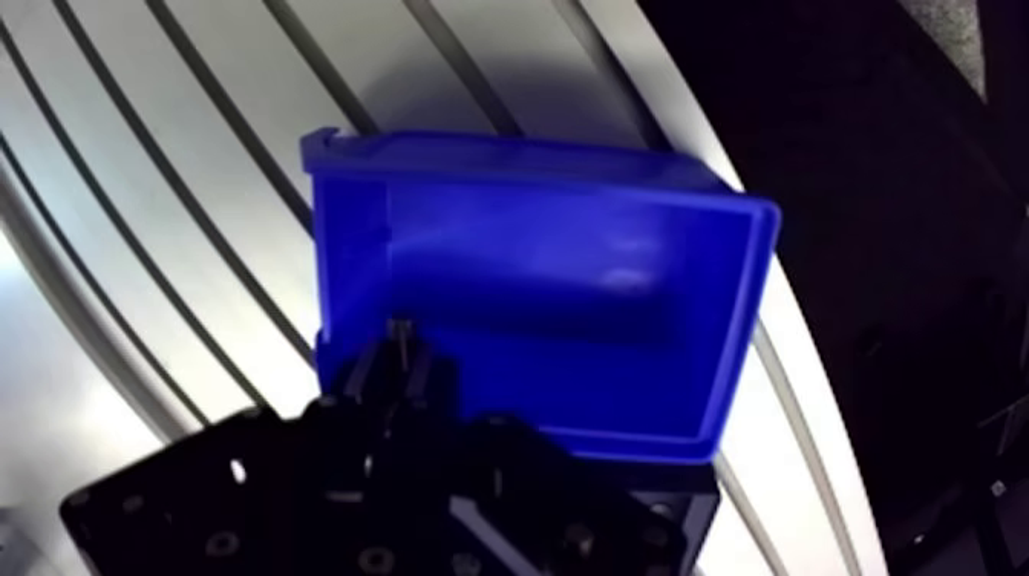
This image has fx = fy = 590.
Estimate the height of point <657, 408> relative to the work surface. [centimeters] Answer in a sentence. Its height is 5.3 cm.
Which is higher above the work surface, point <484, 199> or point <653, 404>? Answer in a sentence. It's point <653, 404>.
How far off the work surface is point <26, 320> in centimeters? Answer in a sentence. Its height is 1.5 cm.
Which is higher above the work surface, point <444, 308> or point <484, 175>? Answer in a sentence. Point <484, 175> is higher.
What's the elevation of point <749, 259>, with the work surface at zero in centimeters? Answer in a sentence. Its height is 7.1 cm.
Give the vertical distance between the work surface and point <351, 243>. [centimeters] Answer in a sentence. It's 2.3 cm up.
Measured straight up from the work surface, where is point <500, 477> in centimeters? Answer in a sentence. It's 15.4 cm up.
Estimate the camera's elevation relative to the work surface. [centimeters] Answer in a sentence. It's 24.5 cm up.
